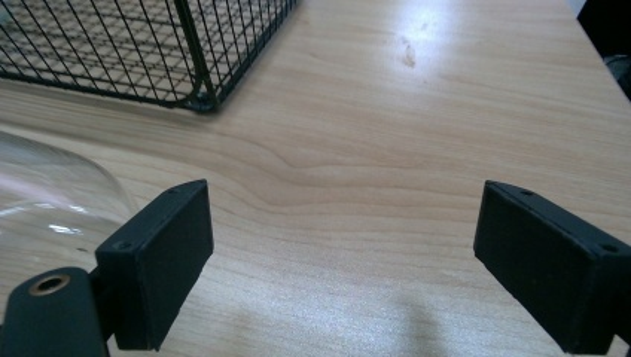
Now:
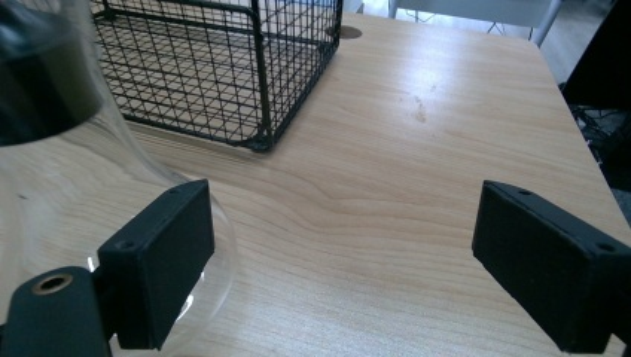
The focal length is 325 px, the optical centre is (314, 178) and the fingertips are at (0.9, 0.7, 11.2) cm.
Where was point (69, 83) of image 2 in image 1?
out of view
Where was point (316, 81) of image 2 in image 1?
[278, 25]
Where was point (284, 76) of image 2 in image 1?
[228, 22]
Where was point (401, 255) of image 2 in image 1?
[383, 237]
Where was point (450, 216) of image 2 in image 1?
[448, 181]
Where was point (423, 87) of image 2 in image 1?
[411, 25]
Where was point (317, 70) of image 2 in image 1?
[279, 14]
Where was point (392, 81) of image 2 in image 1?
[373, 20]
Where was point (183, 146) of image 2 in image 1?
[107, 113]
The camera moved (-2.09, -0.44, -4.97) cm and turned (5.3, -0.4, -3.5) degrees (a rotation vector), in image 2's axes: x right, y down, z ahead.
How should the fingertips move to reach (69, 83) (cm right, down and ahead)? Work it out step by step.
Match in image 1: out of view, so can't triangulate
Depth ≈ 8.1 cm
Right of the camera = (x - centre x) · depth / focal length = (69 - 314) · 8.1 / 325 = -6.1 cm
Down from the camera = (y - centre y) · depth / focal length = (83 - 178) · 8.1 / 325 = -2.4 cm
Offset = (right, down, depth) - fingertips = (-6.1, -2.4, 8.1) - (0.9, 0.7, 11.2) = (-7.0, -3.1, -3.1) cm
Between the fingers? no
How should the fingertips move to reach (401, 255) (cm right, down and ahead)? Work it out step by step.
Match in image 1: (383, 237)
Lens distortion: small
Corrected for the turn = (383, 237) rotated by (-5.3, 0.4, 3.5) degrees = (382, 273)
Disparity in x = 382 - 401 = -19 px
Pixels from centre = 382 - 314 = 68 px
Depth = (focal length · move right - pixels from centre · move ahead) / disparity = (325 · (-2.09) - 68 · (-4.97)) / (-19) = (-679.25 - (-337.96)) / (-19) = -341.29 / (-19) = 18.0 cm
Right of the camera = (x - centre x) · depth / focal length = (401 - 314) · 18.0 / 325 = 4.8 cm
Down from the camera = (y - centre y) · depth / focal length = (255 - 178) · 18.0 / 325 = 4.3 cm
Offset = (right, down, depth) - fingertips = (4.8, 4.3, 18.0) - (0.9, 0.7, 11.2) = (3.9, 3.6, 6.8) cm
Between the fingers? no
